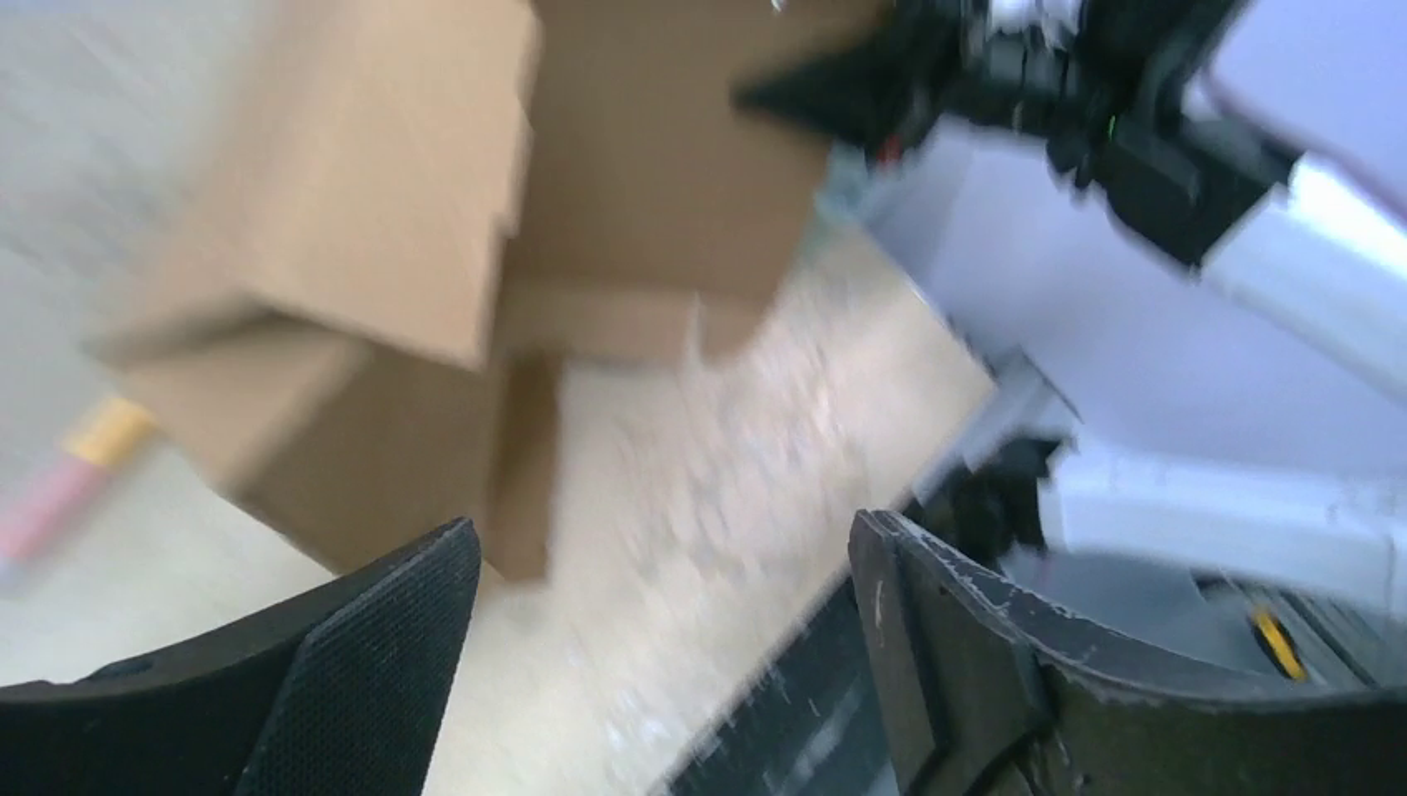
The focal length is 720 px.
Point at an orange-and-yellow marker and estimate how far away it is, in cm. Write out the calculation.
Location: (105, 440)
Opposite edges: (47, 468), (86, 505)
Span in the image = sqrt((86 - 47)**2 + (505 - 468)**2) = 54 px
True span ~ 2.9 cm
Distance = focal length * true span / span in the image = 720 * 2.9 / 54 = 38.7 cm
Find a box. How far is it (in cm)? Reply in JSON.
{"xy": [339, 339], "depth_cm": 20.0}
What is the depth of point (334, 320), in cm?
19.2
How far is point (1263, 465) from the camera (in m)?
0.689
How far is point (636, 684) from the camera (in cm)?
46.9
